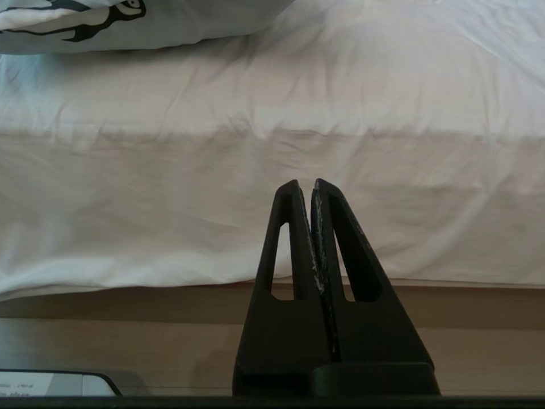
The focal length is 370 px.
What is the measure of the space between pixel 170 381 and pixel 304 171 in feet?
1.92

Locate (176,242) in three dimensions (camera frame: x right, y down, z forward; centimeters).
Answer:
(-11.7, 4.7, 44.8)

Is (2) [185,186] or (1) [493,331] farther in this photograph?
(1) [493,331]

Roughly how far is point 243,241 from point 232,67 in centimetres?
19.2

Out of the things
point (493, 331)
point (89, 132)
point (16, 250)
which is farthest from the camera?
point (493, 331)

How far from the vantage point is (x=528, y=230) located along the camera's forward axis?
0.41 m

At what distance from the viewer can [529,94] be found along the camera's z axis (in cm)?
36.5

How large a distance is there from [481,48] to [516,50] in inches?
1.71

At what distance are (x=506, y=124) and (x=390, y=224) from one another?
0.504 feet

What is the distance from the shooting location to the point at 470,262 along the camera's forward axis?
0.46m

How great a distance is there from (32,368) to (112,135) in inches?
26.14

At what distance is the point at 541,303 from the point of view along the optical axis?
2.347ft

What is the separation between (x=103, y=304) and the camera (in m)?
0.81

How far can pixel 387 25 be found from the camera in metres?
0.44

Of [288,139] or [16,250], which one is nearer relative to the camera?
[288,139]

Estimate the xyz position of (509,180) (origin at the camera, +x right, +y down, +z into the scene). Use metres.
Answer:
(0.247, -0.025, 0.369)

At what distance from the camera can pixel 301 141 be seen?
1.161ft

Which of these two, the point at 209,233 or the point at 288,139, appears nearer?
the point at 288,139

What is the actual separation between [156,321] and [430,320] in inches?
23.04

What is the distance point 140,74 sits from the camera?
1.182 ft

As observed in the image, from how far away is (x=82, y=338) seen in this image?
0.79m

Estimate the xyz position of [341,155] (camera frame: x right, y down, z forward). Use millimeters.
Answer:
(68, -49, 359)

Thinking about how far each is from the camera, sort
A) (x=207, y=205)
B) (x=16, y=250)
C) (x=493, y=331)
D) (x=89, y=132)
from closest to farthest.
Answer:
(x=89, y=132) < (x=207, y=205) < (x=16, y=250) < (x=493, y=331)
